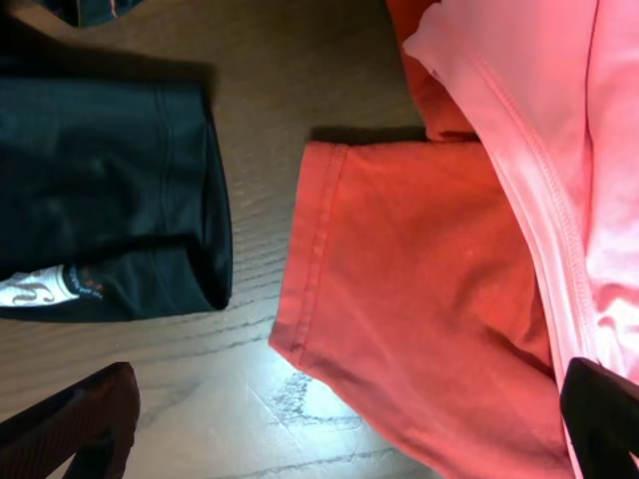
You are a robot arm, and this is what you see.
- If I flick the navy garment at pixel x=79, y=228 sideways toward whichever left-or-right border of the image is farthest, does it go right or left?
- Right
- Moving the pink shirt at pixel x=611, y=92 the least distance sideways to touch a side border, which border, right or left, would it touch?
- Right
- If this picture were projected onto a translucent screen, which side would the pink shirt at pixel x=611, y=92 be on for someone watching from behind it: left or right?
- Left
